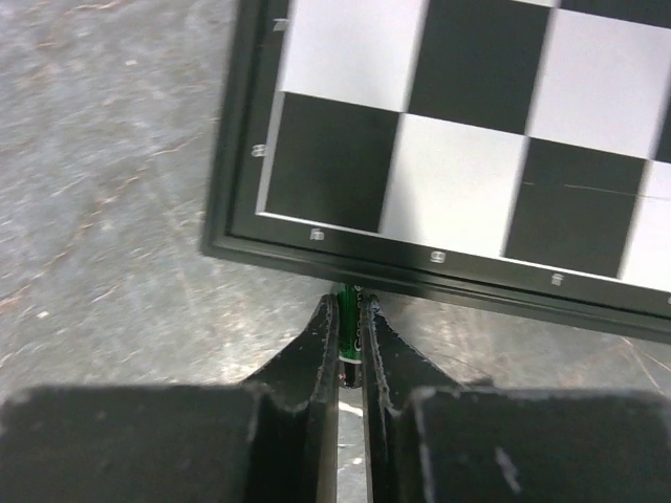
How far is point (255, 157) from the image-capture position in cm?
13.2

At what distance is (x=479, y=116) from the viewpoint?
0.414 feet

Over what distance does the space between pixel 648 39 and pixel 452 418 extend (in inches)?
5.44

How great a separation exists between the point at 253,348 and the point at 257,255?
4.0 centimetres

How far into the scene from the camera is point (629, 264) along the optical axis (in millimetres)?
127

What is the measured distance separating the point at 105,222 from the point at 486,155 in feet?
0.416

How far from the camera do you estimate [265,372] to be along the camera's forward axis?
3.38 inches

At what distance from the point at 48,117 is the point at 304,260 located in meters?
0.102

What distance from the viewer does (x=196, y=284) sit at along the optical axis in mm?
158

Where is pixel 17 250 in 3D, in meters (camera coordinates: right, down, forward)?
(-0.110, 0.000, 0.161)

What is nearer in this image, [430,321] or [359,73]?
[359,73]

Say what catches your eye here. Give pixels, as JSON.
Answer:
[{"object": "slim green battery", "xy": [346, 302]}]

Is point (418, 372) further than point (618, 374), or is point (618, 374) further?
point (618, 374)

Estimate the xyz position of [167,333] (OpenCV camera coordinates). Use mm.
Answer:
(-58, 29, 160)

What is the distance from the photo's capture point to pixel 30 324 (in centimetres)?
16.3

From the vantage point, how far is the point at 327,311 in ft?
0.413

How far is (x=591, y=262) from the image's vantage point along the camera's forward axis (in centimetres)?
12.8

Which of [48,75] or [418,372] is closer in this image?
[418,372]
